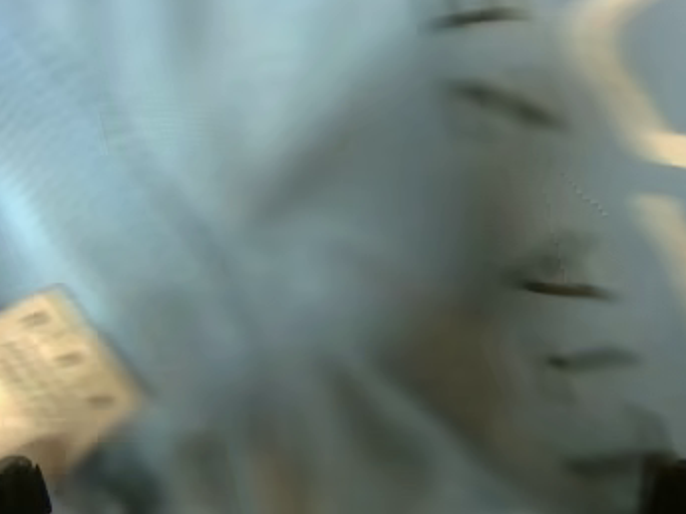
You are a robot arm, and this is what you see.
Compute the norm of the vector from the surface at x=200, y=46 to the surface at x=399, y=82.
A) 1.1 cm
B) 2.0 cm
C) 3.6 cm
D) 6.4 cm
D)
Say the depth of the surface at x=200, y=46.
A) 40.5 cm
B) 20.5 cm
B)
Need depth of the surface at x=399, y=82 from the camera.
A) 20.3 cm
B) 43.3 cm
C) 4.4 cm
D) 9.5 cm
A)
